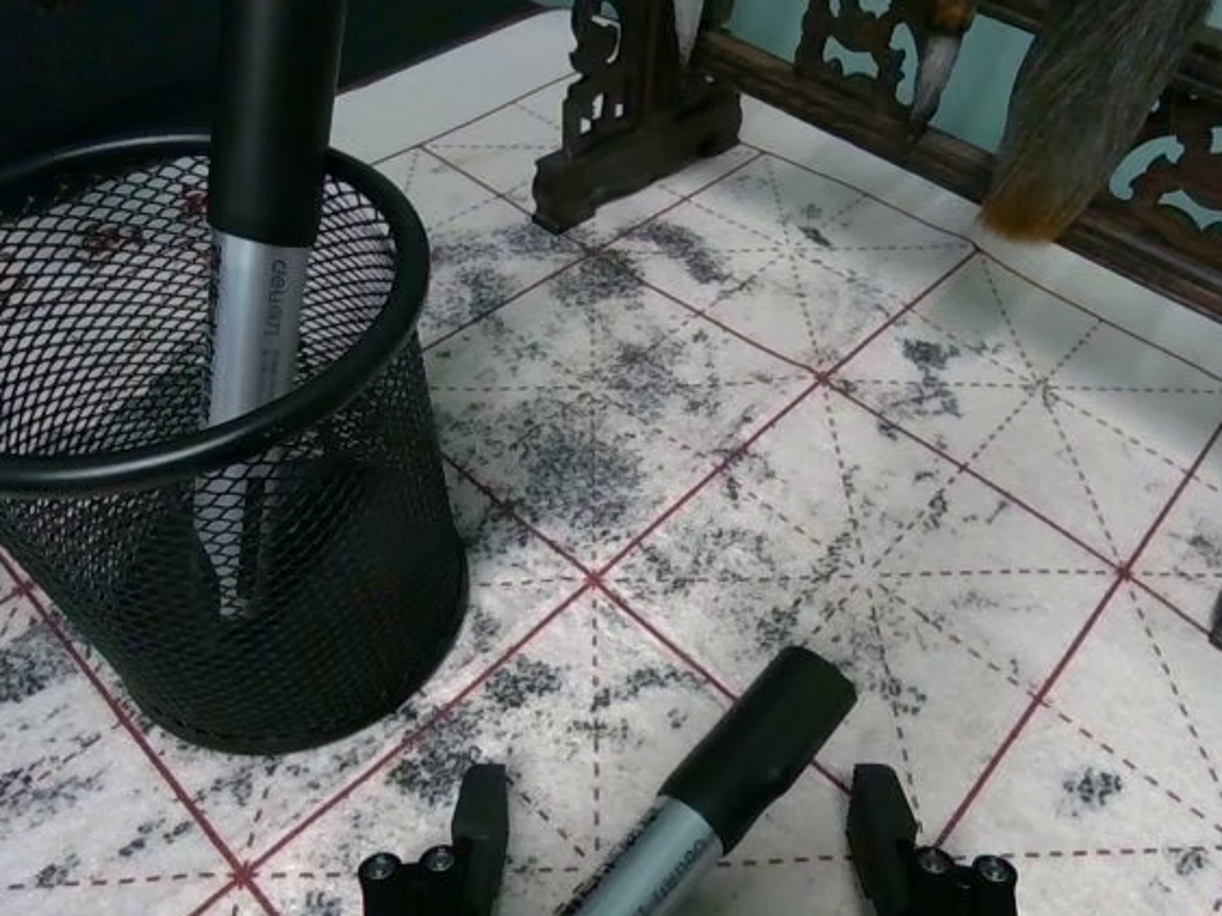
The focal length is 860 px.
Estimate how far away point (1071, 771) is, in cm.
19.3
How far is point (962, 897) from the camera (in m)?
0.14
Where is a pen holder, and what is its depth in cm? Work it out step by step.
Location: (111, 259)
Endpoints: (162, 139), (234, 749)
Size in pixels = √((234 − 162)² + (749 − 139)²) = 614 px
True size ≈ 12.7 cm
Distance = focal length × true size ÷ size in pixels = 860 × 12.7 ÷ 614 = 17.8 cm
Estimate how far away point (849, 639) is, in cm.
21.2
